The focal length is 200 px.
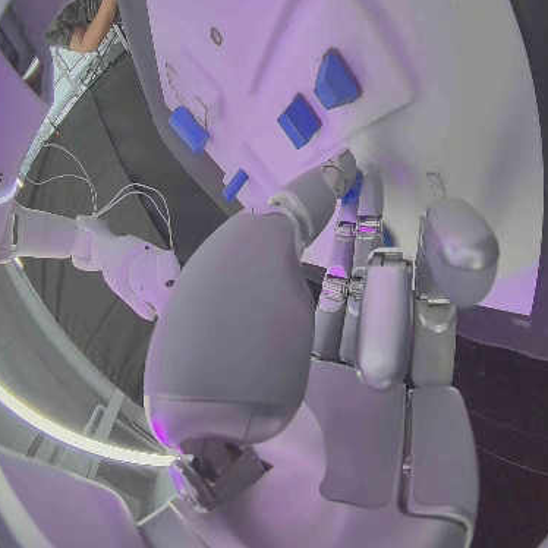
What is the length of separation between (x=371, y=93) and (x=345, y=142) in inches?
1.63

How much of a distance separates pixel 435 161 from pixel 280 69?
0.343 ft

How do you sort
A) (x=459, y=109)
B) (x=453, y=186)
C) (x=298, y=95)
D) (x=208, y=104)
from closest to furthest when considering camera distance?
(x=459, y=109), (x=453, y=186), (x=298, y=95), (x=208, y=104)

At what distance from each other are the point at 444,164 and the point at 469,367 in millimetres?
677

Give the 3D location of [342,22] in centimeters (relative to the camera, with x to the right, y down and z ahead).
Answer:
(2.6, -8.6, 5.4)

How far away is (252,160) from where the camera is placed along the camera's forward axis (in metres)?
0.227

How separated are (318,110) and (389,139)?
0.149 feet

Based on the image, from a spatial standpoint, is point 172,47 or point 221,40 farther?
point 172,47

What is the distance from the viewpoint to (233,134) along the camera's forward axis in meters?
0.214

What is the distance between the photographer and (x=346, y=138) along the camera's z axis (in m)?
0.109

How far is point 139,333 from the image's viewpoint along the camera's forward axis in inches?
46.84

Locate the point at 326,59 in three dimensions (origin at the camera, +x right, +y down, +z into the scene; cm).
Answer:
(2.2, -8.0, 6.8)

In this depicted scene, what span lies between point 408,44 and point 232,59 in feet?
0.411

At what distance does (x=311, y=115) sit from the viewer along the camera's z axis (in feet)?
0.345

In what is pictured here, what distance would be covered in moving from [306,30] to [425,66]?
0.059 meters

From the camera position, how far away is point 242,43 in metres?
0.096

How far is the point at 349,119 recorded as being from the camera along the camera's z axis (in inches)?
3.63

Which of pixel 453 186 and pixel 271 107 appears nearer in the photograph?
pixel 453 186

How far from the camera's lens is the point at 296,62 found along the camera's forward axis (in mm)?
86

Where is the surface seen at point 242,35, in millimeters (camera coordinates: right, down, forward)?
(-25, -121, 91)

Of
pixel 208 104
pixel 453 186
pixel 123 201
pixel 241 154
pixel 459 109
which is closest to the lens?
pixel 459 109

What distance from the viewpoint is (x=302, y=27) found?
68 mm

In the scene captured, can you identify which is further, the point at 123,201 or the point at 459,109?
the point at 123,201
